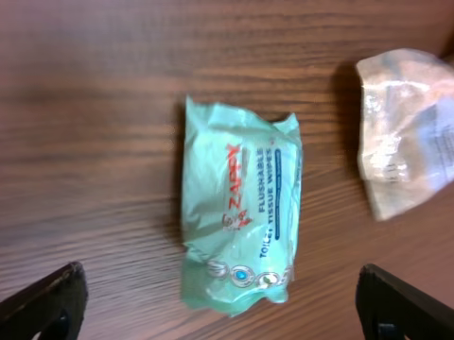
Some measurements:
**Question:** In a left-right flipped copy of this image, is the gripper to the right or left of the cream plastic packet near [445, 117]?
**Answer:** Right

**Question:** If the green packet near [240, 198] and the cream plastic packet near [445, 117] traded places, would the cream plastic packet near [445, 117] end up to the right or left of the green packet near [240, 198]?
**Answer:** Left

